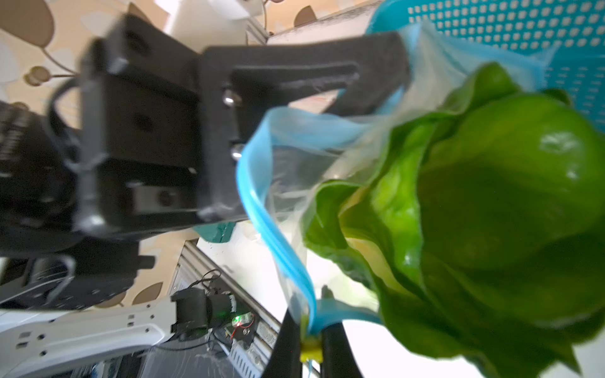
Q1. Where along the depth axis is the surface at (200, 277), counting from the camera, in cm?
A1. 62.4cm

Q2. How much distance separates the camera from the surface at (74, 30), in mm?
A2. 463mm

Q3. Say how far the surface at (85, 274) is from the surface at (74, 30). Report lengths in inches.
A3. 23.6in

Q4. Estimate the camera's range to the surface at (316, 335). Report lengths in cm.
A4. 7.1cm

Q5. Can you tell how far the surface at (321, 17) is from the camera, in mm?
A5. 612mm

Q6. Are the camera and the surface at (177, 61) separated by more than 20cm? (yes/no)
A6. no

